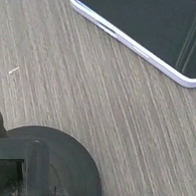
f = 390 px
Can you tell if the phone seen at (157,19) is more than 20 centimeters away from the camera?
Yes
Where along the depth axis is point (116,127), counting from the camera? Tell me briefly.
33 centimeters.
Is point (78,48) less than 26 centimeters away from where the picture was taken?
No
